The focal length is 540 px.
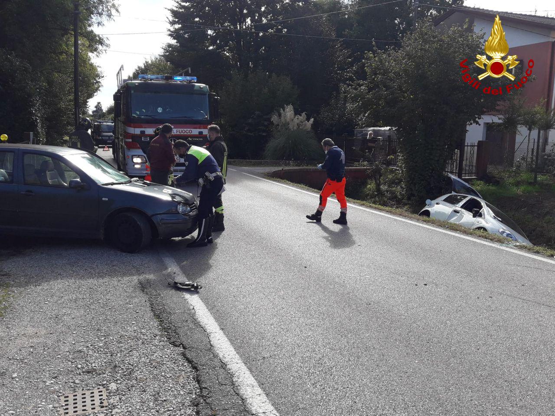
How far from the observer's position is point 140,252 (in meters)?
7.68

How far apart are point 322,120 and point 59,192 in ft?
95.4

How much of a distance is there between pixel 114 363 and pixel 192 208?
4293 mm

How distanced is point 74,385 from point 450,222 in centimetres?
895

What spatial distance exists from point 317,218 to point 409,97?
8622 millimetres

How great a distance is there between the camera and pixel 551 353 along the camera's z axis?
4.46 m

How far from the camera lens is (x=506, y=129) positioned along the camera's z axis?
65.7 feet

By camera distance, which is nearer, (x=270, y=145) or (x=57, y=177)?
(x=57, y=177)

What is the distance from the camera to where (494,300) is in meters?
5.88

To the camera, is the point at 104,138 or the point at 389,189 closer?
the point at 389,189

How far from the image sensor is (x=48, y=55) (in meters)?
27.5

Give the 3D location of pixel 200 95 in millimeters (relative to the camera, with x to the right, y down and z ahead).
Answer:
(-2167, -3174, 15164)

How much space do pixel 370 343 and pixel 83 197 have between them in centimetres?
487

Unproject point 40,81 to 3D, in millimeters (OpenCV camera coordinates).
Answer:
(-11103, -5954, 25141)

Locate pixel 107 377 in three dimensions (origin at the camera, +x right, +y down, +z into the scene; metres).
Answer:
(-1.25, 1.25, 3.95)

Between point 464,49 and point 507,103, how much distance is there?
6984mm

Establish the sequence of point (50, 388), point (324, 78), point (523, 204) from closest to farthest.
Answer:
point (50, 388) < point (523, 204) < point (324, 78)

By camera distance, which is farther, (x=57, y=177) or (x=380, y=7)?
(x=380, y=7)

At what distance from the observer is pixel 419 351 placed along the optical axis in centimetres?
447

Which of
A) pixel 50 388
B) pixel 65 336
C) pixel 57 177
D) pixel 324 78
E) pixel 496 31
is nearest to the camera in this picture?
pixel 50 388

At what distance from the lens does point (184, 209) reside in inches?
317

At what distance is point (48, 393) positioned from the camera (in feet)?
12.1

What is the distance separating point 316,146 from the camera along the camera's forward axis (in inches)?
1031
